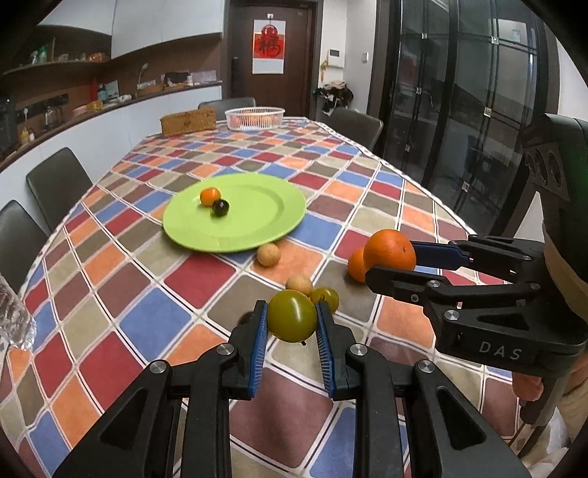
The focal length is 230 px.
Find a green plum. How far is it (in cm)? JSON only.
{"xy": [293, 319], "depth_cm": 10.4}
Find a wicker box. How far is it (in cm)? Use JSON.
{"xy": [197, 120], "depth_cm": 81.4}
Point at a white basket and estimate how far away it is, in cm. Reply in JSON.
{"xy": [254, 118], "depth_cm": 77.4}
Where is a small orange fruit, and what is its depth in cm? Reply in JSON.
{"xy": [386, 248], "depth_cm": 14.0}
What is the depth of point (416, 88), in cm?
119.8
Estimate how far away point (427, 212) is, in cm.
39.2
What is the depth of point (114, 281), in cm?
22.6
